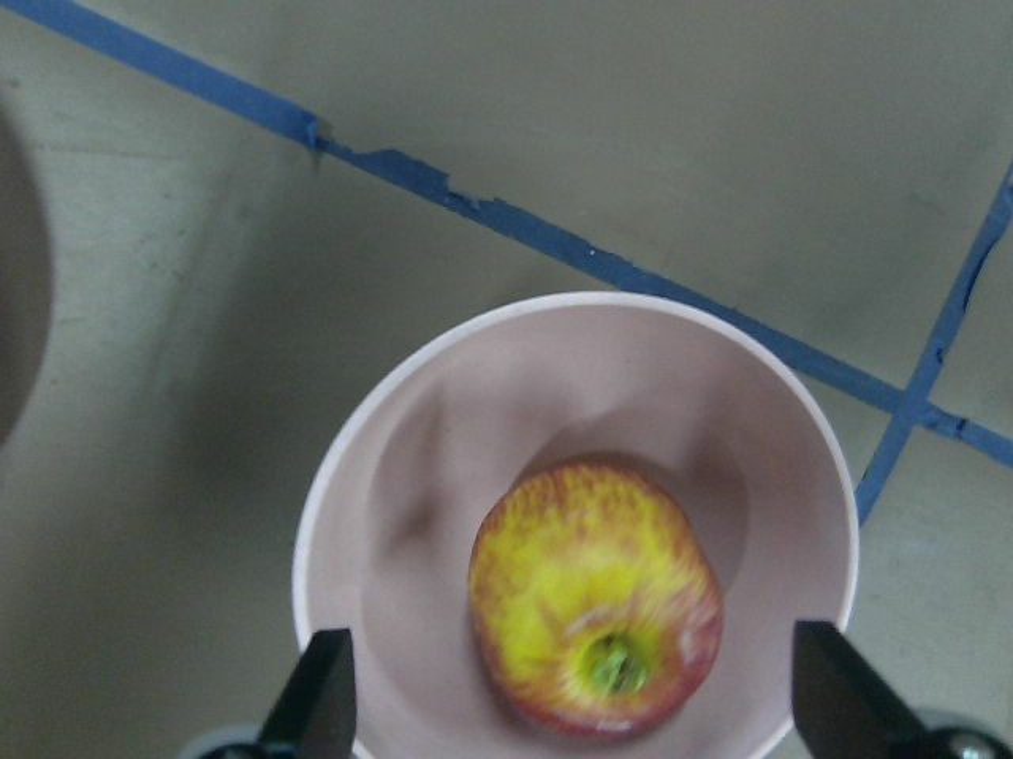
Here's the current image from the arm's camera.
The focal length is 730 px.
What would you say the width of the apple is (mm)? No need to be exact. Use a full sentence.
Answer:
To fit around the apple, the fingers should spread 70 mm.
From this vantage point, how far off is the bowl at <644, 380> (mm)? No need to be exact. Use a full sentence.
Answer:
The depth at the bowl at <644, 380> is 243 mm.
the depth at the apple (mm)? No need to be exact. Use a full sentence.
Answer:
Looking through the camera, the apple is about 195 mm away.
